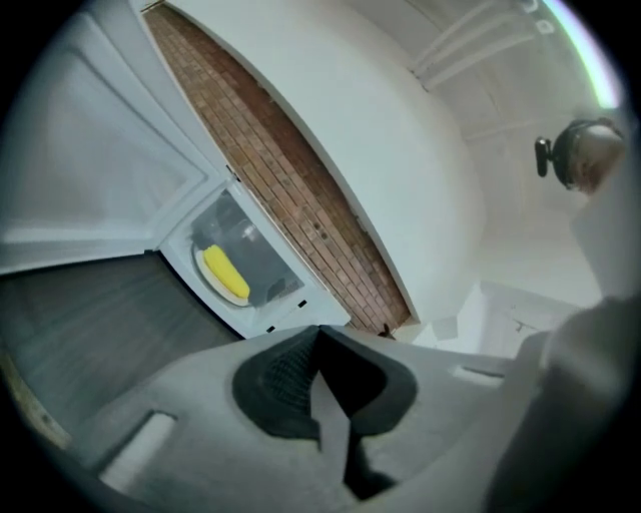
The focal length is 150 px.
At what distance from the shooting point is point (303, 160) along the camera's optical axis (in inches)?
29.51

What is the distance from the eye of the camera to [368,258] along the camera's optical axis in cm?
98.0

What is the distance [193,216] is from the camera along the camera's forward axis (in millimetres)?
264

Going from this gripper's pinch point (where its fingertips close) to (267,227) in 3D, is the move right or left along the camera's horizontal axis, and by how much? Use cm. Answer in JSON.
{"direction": "left", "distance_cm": 12.0}

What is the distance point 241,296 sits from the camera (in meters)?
0.364

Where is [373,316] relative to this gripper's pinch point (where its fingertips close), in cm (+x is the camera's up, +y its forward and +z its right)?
(-42.2, 97.5, 39.4)

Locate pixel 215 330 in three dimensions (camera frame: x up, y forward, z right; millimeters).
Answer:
(-164, 269, -228)

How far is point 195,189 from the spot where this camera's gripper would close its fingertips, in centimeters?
29.8

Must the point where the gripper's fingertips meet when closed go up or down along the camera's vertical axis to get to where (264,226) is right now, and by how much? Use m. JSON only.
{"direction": "up", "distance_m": 0.112}

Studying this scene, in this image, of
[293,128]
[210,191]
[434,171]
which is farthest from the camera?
[434,171]

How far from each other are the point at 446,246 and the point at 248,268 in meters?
1.409

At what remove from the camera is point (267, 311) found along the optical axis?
0.355 metres

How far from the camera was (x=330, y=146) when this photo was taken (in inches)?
25.59

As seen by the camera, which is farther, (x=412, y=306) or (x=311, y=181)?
(x=412, y=306)

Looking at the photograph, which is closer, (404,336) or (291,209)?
(291,209)

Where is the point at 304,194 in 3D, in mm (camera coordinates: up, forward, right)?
(326, 787, -88)

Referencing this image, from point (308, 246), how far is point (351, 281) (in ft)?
1.190

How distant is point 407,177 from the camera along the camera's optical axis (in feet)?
2.670

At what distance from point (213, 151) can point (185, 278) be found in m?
0.257

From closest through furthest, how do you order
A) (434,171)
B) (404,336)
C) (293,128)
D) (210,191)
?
(210,191) < (293,128) < (434,171) < (404,336)

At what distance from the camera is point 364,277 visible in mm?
994

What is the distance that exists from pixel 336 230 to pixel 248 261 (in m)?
0.595

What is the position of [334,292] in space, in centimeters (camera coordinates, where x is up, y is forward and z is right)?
(-23.9, 94.4, 8.3)

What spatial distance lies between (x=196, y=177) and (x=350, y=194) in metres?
0.712

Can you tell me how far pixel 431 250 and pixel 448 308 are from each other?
2.457 feet

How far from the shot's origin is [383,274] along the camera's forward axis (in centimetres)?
104.4

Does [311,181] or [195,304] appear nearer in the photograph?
[195,304]
